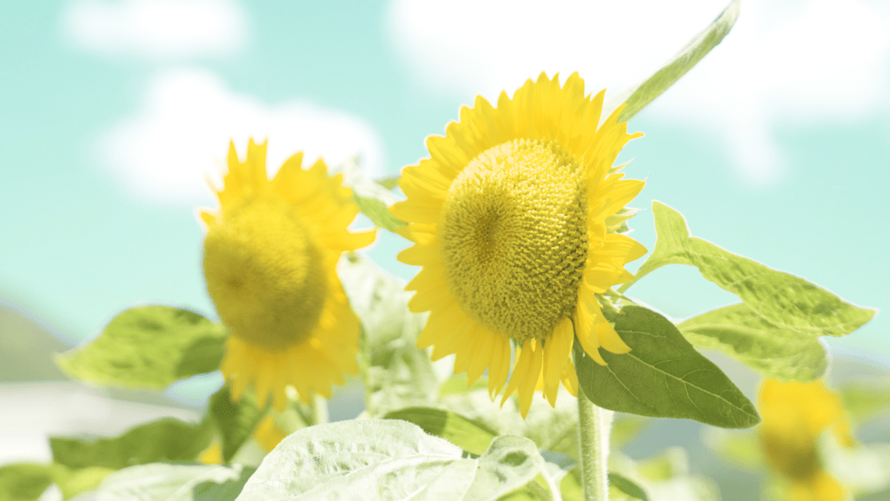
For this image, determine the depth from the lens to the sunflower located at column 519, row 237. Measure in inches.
The depth is 24.4 inches.
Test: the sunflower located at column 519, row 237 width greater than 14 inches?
no
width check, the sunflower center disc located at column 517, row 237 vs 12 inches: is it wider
no
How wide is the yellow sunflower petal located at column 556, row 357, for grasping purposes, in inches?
Maybe 0.6 inches.
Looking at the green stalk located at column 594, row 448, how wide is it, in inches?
It measures about 0.7 inches.
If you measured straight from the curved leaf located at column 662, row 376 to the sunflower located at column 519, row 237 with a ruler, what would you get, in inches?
5.2 inches
